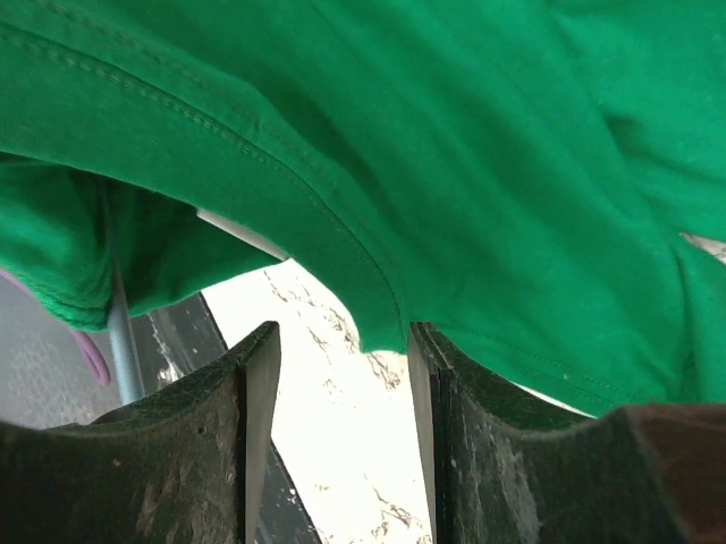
- remaining gripper advance to the t-shirt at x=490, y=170: 0.083 m.
- lateral correction for the t-shirt: Right: 0.065 m.
